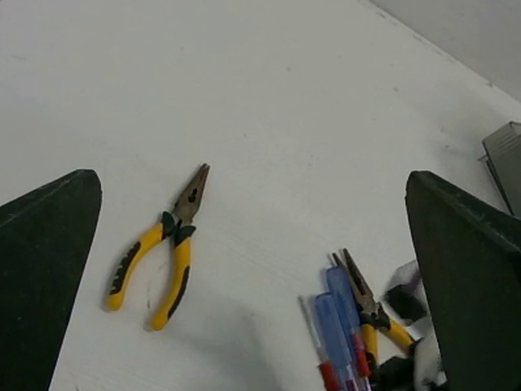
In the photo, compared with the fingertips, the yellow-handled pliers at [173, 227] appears lower.
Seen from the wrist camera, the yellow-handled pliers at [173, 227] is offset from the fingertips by 8.2 cm left.
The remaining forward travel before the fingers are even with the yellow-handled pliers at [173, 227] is 13.5 cm.
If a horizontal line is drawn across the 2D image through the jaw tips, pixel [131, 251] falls below it.
